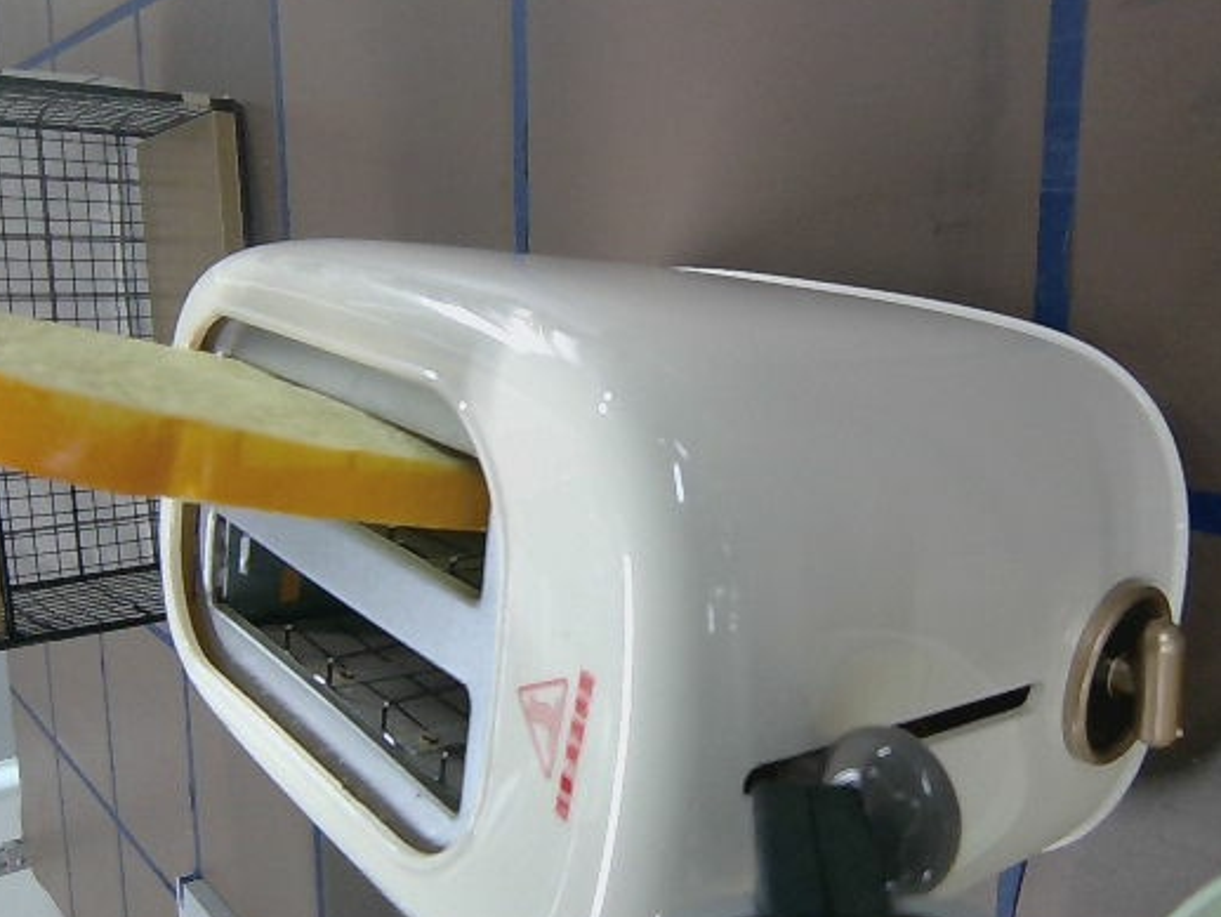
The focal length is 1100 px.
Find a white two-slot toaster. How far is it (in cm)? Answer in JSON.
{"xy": [797, 510], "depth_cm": 16.7}
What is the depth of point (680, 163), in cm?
38.1
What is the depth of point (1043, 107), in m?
0.280
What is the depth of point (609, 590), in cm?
15.9
